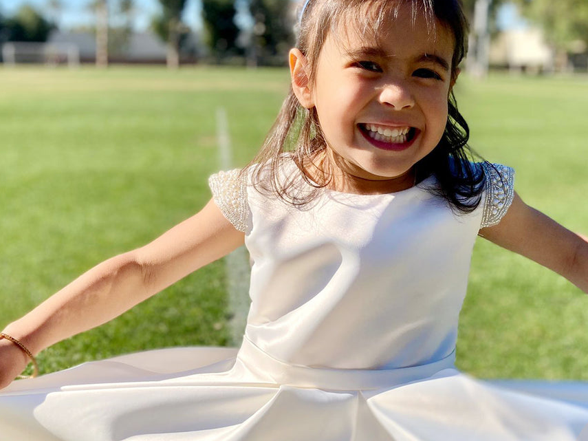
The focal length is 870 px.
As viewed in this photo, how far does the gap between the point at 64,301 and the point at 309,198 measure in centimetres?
49

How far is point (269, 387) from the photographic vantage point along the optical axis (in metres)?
1.47

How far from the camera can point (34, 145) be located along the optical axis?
13.7 m

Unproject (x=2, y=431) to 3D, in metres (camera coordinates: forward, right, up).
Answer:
(1.47, -0.49, -0.36)

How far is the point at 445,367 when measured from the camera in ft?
5.34

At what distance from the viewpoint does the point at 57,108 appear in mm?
21088

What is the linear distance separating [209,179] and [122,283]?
26 cm

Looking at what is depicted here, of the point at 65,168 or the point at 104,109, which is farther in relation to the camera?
the point at 104,109

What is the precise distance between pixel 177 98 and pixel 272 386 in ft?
74.2

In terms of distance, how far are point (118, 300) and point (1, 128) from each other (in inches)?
611

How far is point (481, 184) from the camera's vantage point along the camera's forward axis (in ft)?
5.28

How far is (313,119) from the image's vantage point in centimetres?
174

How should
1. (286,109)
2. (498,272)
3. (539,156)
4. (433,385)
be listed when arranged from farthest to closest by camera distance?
1. (539,156)
2. (498,272)
3. (286,109)
4. (433,385)

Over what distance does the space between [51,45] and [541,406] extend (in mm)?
74312

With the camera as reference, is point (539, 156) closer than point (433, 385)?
No

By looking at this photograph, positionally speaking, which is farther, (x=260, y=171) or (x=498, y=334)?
(x=498, y=334)

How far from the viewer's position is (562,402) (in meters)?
1.48

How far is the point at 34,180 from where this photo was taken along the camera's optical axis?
10331 mm

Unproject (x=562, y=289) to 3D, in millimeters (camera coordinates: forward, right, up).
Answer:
(5845, 1852, -472)

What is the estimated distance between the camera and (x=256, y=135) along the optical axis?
5309 mm

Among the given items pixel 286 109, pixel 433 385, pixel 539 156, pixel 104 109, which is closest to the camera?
pixel 433 385

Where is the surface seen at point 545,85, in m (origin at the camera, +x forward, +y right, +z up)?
(40.18, 11.75, 6.29)

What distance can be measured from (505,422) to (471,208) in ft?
1.31
